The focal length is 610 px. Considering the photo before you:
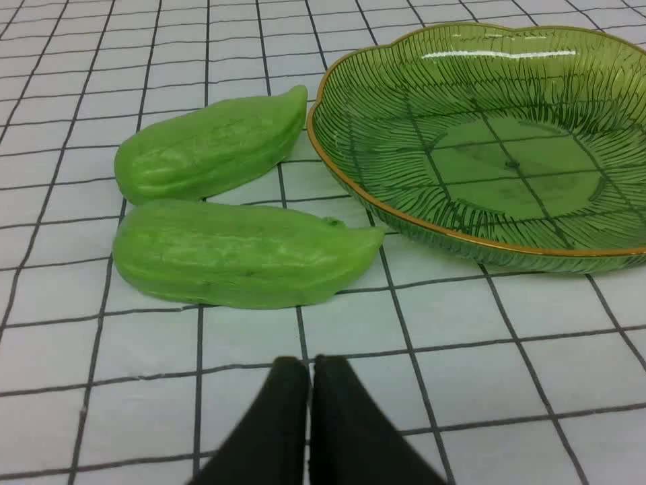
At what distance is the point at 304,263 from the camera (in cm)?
27.5

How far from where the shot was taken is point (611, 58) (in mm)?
418

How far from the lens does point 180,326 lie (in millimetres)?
288

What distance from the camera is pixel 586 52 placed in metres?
0.43

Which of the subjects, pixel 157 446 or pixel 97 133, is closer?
pixel 157 446

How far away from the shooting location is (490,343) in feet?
0.92

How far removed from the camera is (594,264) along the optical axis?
0.28 m

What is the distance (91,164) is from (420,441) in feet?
0.90

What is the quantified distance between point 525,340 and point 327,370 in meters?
0.20

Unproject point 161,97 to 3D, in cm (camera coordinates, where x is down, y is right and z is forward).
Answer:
(-11.1, -12.3, 46.1)

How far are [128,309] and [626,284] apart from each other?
0.25 m

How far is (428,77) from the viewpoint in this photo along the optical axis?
443 millimetres

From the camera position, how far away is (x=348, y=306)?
0.30m

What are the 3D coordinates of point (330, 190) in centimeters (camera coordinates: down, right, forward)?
(-3.2, 0.4, 36.8)

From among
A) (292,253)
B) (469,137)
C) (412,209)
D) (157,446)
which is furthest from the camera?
(469,137)

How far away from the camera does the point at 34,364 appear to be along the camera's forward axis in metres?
0.27

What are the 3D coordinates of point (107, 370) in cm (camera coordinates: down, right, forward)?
(5.7, -9.7, 26.8)

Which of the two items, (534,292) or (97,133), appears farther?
(97,133)

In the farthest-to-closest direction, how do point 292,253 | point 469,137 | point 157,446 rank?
point 469,137, point 292,253, point 157,446

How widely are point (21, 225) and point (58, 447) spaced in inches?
6.11

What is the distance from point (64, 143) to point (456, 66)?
282 millimetres

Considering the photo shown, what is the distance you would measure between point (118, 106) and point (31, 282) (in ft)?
0.61

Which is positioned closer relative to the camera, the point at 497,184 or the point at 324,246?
the point at 324,246
